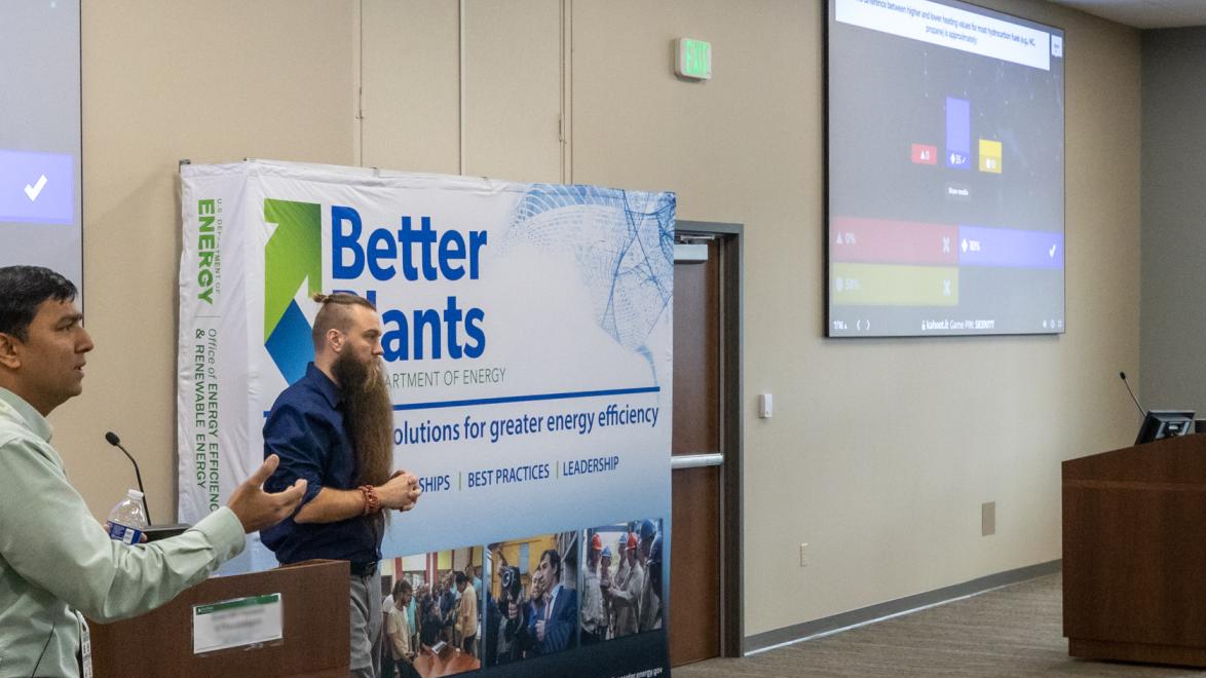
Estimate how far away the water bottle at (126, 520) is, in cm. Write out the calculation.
Endpoints: (131, 488), (131, 544)
True span ≈ 10.3 cm
Span in the image = 544 − 488 = 56 px
Focal length ≈ 1840 px
Depth = focal length × true span / span in the image = 1840 × 10.3 / 56 = 338.4 cm
